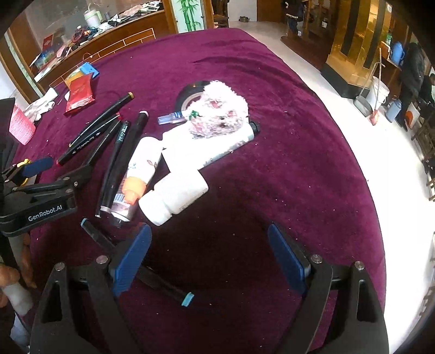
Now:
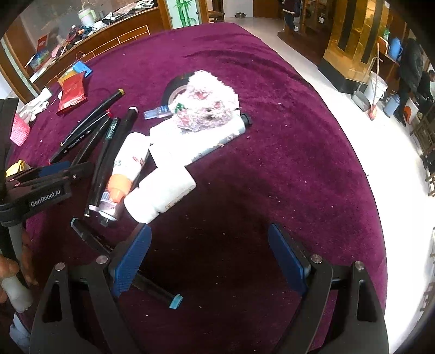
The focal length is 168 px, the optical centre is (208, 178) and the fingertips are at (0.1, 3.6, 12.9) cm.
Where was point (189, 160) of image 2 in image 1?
[201, 164]
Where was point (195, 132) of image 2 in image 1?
[207, 138]
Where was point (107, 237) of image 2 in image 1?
[118, 238]
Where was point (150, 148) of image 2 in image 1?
[163, 152]
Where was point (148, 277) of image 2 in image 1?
[161, 276]
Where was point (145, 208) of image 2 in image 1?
[159, 210]
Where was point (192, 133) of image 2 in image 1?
[204, 139]
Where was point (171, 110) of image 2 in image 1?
[185, 116]
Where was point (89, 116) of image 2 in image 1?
[98, 118]
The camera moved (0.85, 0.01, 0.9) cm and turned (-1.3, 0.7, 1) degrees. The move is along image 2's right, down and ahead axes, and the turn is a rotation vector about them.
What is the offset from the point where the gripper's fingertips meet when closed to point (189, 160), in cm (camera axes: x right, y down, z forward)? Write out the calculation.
Same point in image 1: (201, 164)
Lens distortion: small
With the camera's turn undone = (201, 164) rotated by (1.3, -0.7, -1) degrees = (199, 160)
Parallax in x = 199 - 189 = 10 px
Pixels from centre = 199 - 208 = -9 px
Depth = (focal length * move right - pixels from centre * move ahead) / parallax = (168 * 0.85 - (-9) * 0.9) / 10 = (142.8 - (-8.1)) / 10 = 150.9 / 10 = 15.1 cm
Right of the camera = (x - centre x) * depth / focal length = (189 - 208) * 15.1 / 168 = -1.7 cm
Down from the camera = (y - centre y) * depth / focal length = (160 - 178) * 15.1 / 168 = -1.6 cm
Offset = (right, down, depth) - fingertips = (-1.7, -1.6, 15.1) - (0.1, 3.6, 12.9) = (-1.8, -5.2, 2.2) cm
Is that point where the fingertips would close? no
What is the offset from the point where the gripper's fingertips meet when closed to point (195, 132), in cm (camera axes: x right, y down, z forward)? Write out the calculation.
Same point in image 1: (207, 138)
Lens distortion: small
With the camera's turn undone = (207, 138) rotated by (1.3, -0.7, -1) degrees = (204, 134)
Parallax in x = 204 - 195 = 9 px, too small to triangulate
Depth: about 16.1 cm
Right of the camera = (x - centre x) * depth / focal length = (195 - 208) * 16.1 / 168 = -1.2 cm
Down from the camera = (y - centre y) * depth / focal length = (132 - 178) * 16.1 / 168 = -4.4 cm
Offset = (right, down, depth) - fingertips = (-1.2, -4.4, 16.1) - (0.1, 3.6, 12.9) = (-1.3, -8.0, 3.2) cm
Is that point where the fingertips would close? no
